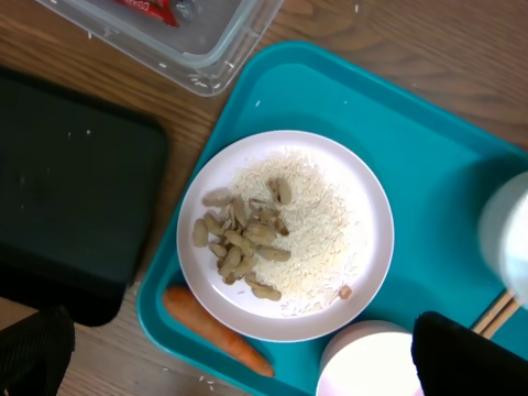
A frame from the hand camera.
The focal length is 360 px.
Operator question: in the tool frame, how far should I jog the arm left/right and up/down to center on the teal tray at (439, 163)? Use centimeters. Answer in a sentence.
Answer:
Shift 17.4 cm to the right and 3.8 cm down.
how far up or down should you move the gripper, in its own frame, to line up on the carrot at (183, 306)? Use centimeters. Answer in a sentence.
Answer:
The TCP, moving up or down in gripper coordinates to center on the carrot at (183, 306), needs to go 15.0 cm down.
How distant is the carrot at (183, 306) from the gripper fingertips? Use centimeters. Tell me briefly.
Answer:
approx 23.1 cm
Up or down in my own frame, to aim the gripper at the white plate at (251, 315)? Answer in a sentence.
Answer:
Move the gripper down.
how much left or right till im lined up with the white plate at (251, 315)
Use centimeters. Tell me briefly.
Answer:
Should be 0.7 cm to the right.
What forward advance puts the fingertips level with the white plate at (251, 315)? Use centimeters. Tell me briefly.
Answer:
Still 18.0 cm.
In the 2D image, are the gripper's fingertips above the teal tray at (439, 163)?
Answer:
No.
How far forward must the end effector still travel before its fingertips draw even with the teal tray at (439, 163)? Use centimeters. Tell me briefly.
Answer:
Around 22.7 cm to go.
